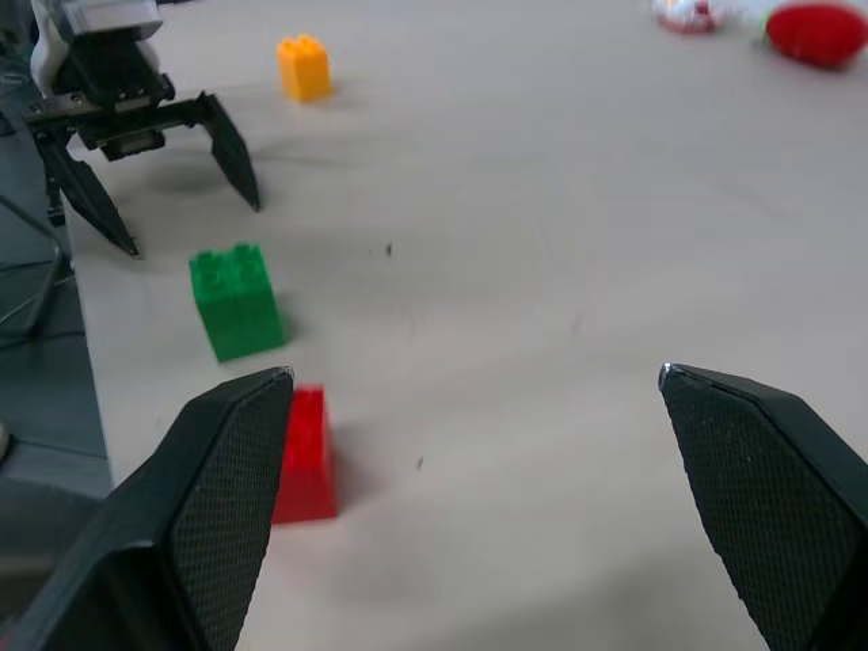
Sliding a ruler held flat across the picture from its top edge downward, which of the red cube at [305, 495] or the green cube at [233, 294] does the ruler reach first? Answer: the green cube
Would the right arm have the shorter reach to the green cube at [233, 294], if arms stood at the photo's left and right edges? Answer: no
